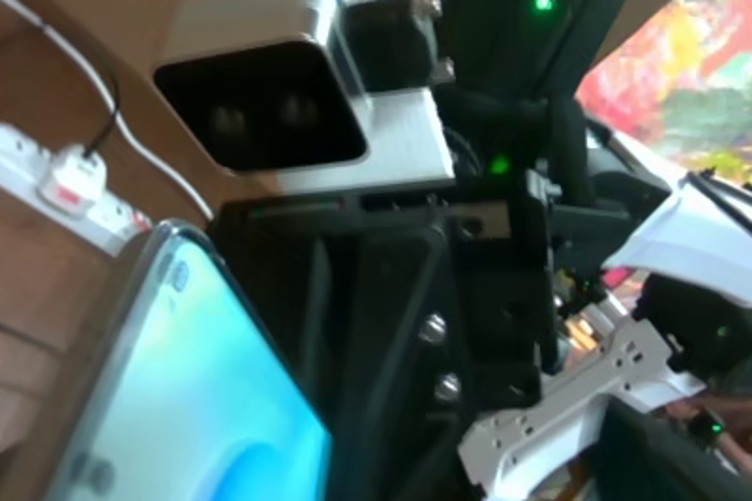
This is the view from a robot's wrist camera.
Operator: Sideways move to line up with the glowing phone at <188, 411>, please.
Robot: 0.9 in to the left
Operator: Using the camera on my hand, how far up or down is the glowing phone at <188, 411> from where I point?
Robot: 0.4 in up
Operator: what is distance of the glowing phone at <188, 411> to the camera
Robot: Roughly 3.3 in
